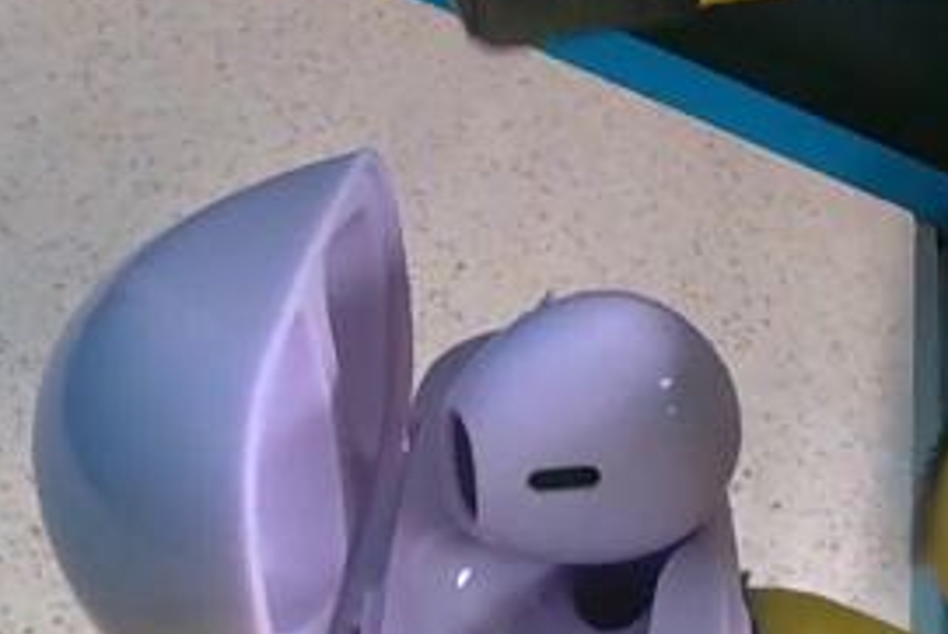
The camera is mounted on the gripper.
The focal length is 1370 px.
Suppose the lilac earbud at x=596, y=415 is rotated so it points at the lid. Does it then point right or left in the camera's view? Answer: left
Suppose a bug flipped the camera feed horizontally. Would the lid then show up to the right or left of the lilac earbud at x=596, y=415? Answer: right
